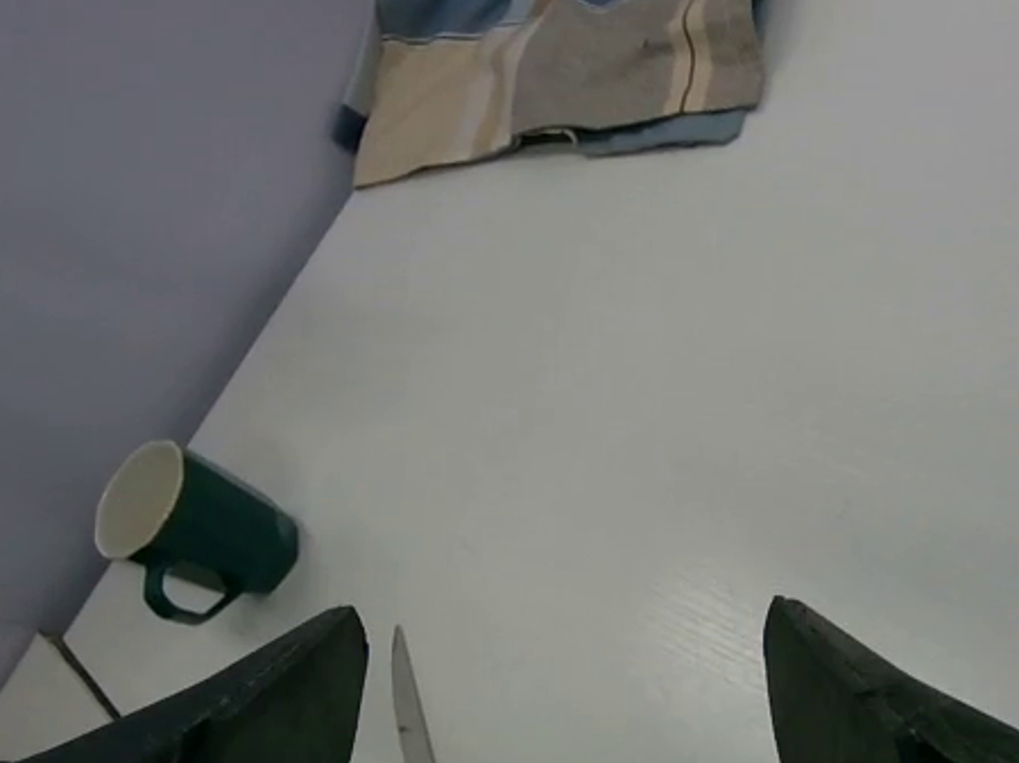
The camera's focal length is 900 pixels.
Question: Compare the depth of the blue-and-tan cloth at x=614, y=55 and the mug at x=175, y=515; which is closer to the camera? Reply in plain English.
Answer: In the comparison between the blue-and-tan cloth at x=614, y=55 and the mug at x=175, y=515, the closer to the camera is the mug.

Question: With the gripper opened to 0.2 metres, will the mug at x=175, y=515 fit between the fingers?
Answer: yes

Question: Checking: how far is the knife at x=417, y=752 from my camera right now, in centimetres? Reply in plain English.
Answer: From the lens, the knife at x=417, y=752 is about 50.8 centimetres away.

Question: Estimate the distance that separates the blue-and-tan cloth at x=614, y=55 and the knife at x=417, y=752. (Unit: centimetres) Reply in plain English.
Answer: The distance from the blue-and-tan cloth at x=614, y=55 to the knife at x=417, y=752 is 51.2 centimetres.

